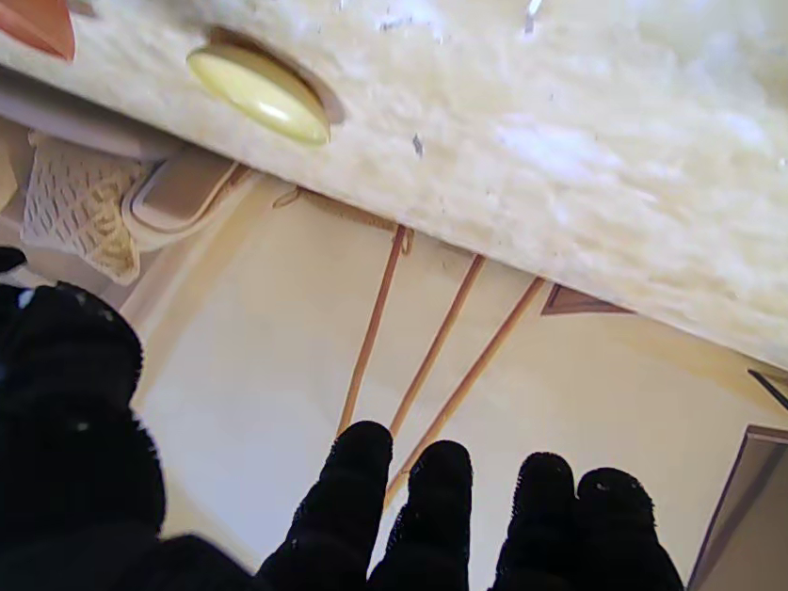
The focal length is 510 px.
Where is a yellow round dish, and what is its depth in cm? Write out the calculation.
Position in the image: (258, 92)
Edges: (198, 48), (329, 133)
Size in the image = sqrt((329 - 198)^2 + (133 - 48)^2) = 156 px
Actual size: about 9.3 cm
Distance from the camera = focal length * actual size / size in the image = 510 * 9.3 / 156 = 30.4 cm
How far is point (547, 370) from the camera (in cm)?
53.6
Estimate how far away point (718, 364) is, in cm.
48.7
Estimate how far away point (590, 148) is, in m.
0.242
